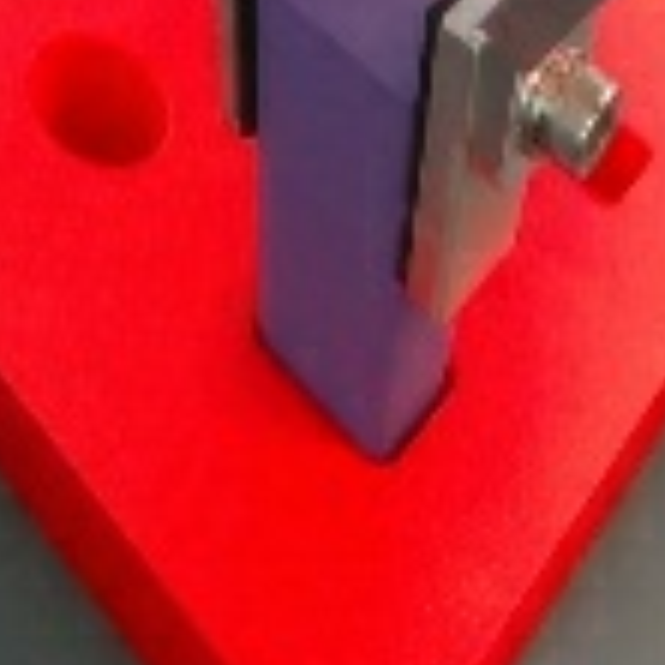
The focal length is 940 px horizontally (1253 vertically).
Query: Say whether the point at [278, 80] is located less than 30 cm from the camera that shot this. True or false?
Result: true
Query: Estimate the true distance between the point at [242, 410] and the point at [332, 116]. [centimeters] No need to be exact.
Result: 5 cm
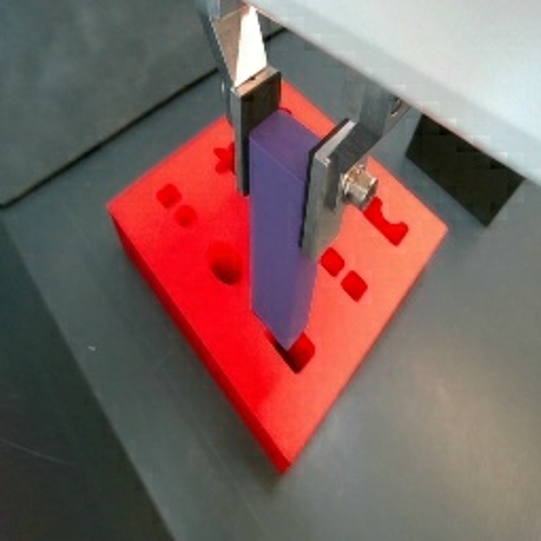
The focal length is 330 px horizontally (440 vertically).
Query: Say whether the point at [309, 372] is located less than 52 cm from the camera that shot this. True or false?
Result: true
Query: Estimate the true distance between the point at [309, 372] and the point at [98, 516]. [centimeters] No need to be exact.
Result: 15 cm
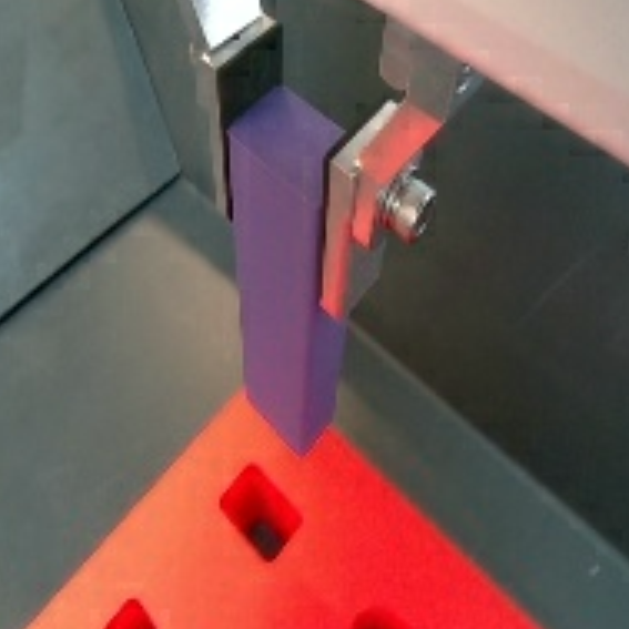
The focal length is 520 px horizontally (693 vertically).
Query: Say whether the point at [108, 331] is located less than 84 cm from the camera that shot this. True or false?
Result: true
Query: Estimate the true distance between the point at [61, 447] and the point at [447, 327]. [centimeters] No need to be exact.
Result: 25 cm
